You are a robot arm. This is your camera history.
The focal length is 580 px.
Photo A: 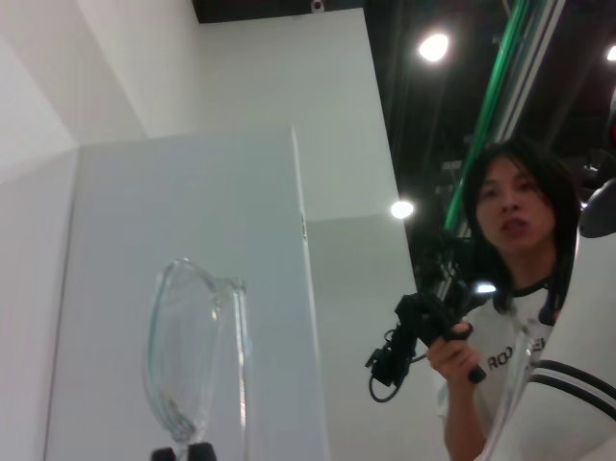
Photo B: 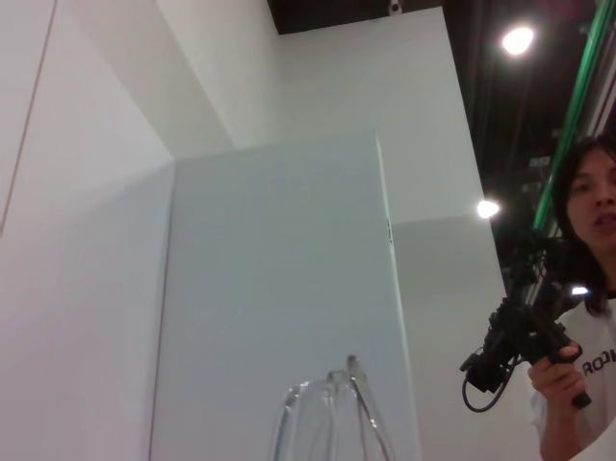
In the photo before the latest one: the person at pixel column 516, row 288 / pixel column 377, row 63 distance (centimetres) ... 286.5
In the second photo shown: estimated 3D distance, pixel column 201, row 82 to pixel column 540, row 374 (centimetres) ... 96.8
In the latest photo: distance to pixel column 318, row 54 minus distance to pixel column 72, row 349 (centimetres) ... 179.4
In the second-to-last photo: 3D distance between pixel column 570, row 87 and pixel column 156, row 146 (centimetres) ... 330.4
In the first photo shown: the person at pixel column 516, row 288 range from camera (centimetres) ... 116.3
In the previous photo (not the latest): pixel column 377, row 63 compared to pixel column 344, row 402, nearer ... pixel column 344, row 402
